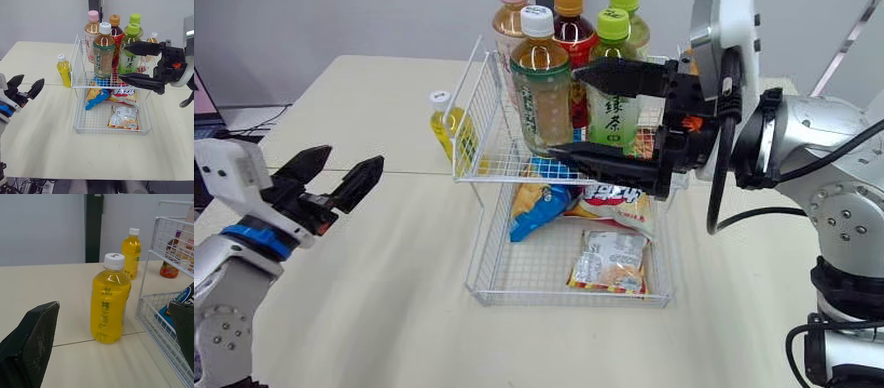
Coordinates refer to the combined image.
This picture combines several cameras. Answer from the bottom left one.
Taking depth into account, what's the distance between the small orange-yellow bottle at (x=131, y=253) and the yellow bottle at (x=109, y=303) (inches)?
11.0

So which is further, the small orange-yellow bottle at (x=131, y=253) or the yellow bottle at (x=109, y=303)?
small orange-yellow bottle

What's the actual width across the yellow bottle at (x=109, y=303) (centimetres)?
5.7

